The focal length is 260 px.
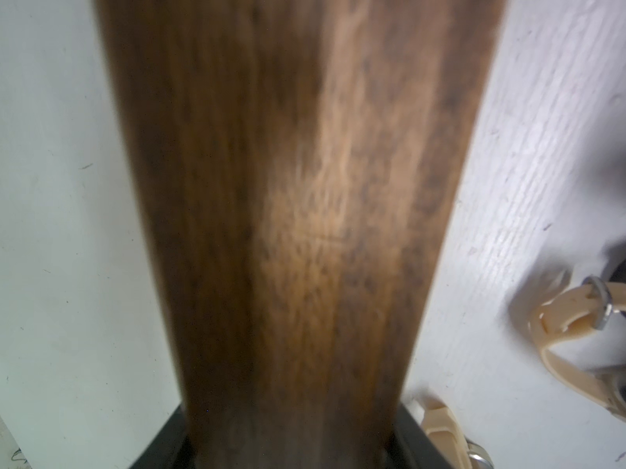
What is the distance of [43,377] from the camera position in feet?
0.839

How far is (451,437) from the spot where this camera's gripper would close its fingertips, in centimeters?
13.3

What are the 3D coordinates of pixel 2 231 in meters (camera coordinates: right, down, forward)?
(-0.239, -0.002, 0.184)

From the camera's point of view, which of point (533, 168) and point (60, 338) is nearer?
point (533, 168)

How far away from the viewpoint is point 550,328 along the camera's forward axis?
0.132 metres

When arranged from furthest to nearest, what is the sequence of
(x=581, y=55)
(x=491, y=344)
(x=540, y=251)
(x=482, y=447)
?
(x=482, y=447) → (x=491, y=344) → (x=540, y=251) → (x=581, y=55)

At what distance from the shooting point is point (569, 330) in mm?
128

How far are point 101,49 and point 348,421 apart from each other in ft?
0.591

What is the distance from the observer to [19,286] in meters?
0.205

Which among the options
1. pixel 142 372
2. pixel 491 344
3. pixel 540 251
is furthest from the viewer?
pixel 142 372

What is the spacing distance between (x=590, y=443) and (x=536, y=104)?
7.32 inches

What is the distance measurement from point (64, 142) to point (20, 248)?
0.358 feet

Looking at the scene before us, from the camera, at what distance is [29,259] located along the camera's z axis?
0.623ft

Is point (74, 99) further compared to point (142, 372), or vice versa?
point (142, 372)

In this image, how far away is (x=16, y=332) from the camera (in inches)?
9.18

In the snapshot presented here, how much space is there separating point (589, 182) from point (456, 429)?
14.3cm

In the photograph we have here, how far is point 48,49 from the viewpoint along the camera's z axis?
12.6 centimetres

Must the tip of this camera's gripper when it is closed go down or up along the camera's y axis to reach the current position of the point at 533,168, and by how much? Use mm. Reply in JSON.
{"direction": "up", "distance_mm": 75}

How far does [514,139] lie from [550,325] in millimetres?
83

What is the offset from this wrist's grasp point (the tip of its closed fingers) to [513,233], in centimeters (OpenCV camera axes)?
(9.7, -5.0, 3.1)

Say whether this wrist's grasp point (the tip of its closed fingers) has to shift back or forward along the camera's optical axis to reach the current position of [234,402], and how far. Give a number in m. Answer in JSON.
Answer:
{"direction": "back", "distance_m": 0.039}

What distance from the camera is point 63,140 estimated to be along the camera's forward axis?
14.5 cm

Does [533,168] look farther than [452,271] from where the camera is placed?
No

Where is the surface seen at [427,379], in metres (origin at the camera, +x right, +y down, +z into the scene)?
(0.070, 0.083, 0.169)

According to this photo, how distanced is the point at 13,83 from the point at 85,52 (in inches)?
2.25

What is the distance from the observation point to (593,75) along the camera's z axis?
10.1 cm

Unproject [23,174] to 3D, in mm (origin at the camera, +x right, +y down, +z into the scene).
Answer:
(-192, -37, 159)
